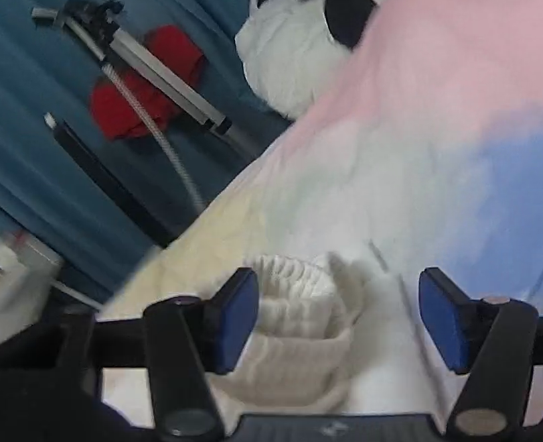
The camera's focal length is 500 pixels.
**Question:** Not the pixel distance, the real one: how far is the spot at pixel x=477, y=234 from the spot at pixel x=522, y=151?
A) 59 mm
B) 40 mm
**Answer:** A

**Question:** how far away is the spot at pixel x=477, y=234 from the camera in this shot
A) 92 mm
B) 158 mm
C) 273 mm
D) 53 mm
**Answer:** C

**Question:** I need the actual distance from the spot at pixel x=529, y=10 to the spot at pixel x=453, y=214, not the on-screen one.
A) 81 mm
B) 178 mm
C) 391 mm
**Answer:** B

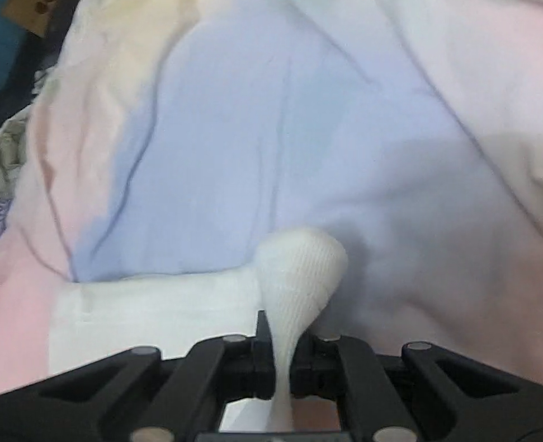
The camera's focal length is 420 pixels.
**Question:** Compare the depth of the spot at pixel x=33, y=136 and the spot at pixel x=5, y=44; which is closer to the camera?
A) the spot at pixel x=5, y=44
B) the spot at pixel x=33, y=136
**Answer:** B

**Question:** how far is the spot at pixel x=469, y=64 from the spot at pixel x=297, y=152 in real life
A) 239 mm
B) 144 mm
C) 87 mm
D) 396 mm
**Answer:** C

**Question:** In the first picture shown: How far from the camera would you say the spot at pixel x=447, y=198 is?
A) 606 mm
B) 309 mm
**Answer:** B

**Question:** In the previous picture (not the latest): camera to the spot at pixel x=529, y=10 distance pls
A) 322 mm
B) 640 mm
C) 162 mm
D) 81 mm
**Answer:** A

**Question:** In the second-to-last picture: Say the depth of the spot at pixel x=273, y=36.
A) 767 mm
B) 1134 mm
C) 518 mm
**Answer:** B

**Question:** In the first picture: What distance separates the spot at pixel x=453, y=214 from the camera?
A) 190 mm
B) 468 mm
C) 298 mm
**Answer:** C

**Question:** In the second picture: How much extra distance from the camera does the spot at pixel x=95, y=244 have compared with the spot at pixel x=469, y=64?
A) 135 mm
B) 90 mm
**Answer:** A

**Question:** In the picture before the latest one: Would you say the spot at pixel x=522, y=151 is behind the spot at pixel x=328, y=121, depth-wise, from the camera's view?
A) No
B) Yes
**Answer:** A

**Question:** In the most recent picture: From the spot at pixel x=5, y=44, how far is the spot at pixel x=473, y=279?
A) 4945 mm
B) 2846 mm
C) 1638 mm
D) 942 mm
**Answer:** C

